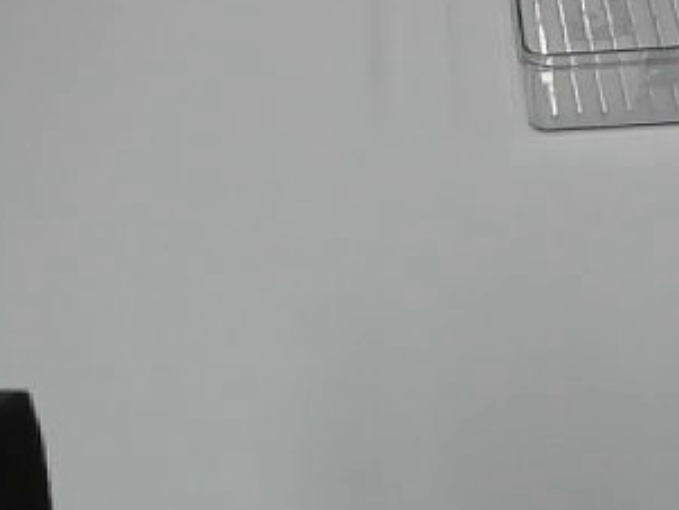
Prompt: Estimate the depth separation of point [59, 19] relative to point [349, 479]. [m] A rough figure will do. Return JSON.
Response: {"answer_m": 0.15}

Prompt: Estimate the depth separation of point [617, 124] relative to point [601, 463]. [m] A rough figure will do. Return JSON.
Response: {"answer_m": 0.09}

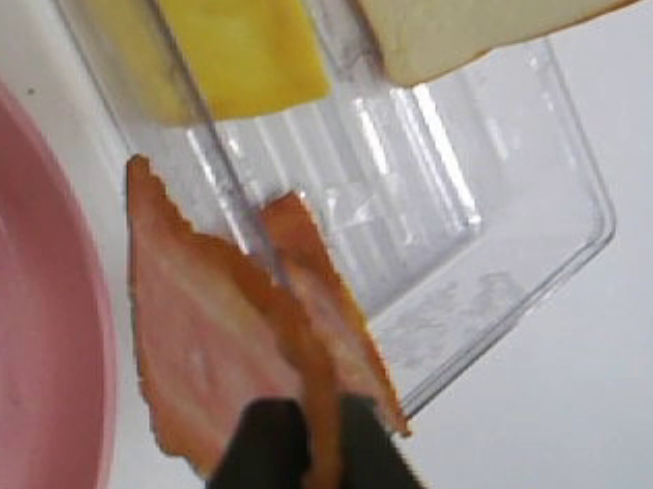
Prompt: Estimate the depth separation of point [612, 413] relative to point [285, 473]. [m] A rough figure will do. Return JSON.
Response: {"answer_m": 0.32}

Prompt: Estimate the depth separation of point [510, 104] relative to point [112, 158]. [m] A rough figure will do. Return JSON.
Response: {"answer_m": 0.09}

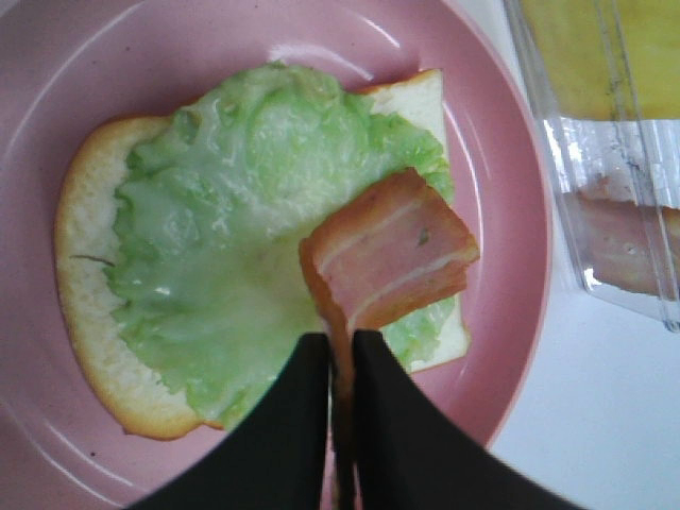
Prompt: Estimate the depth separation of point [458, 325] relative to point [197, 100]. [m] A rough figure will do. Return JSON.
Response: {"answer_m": 0.05}

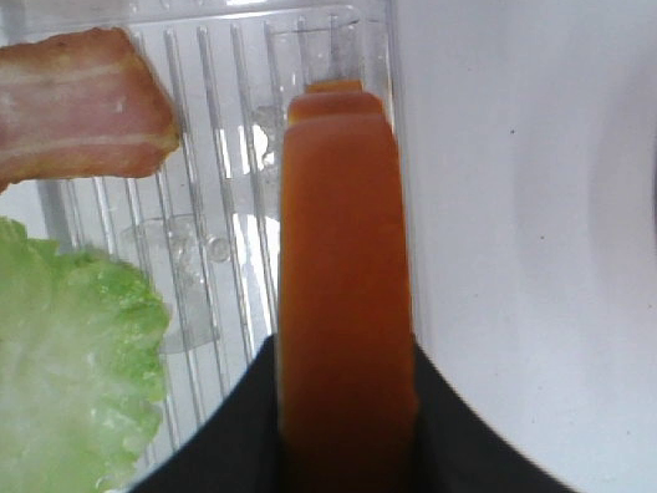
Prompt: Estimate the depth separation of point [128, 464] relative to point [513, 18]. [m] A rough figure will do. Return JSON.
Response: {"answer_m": 0.03}

